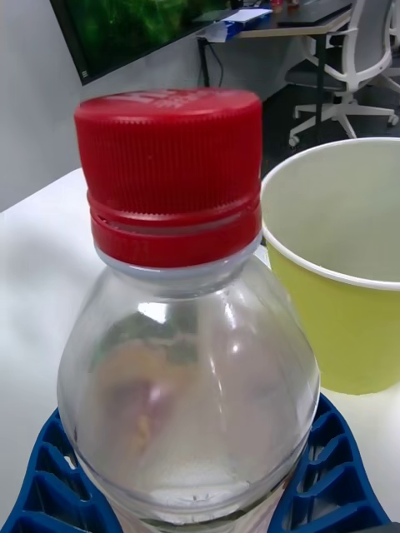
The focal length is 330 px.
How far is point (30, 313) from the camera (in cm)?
59.6
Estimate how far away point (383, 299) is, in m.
0.228
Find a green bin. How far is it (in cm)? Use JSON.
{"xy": [350, 334], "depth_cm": 28.4}
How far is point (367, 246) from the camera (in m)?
0.415
